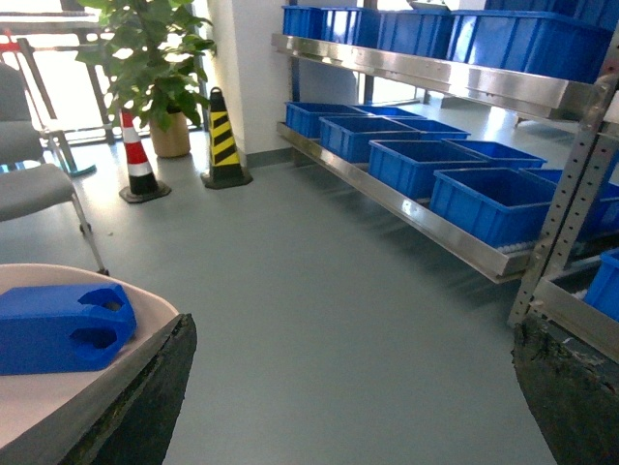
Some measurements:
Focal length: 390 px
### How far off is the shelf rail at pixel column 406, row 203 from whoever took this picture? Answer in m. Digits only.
1.62

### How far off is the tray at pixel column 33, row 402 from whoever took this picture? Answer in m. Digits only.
0.24

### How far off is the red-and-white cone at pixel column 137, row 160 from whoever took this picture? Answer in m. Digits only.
2.29

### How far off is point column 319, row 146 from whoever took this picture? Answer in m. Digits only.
2.19

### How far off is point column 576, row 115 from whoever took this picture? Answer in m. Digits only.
1.06

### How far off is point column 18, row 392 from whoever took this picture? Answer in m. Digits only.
0.24

